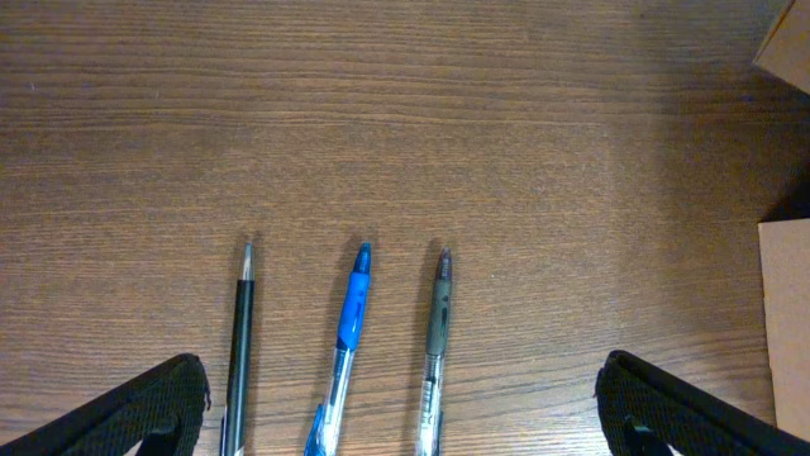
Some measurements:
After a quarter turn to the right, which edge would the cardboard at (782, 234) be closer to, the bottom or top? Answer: bottom
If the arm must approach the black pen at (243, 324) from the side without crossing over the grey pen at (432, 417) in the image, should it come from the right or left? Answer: left
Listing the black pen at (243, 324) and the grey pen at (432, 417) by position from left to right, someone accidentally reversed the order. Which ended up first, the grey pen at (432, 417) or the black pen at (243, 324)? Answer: the grey pen
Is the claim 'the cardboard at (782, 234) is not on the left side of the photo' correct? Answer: yes
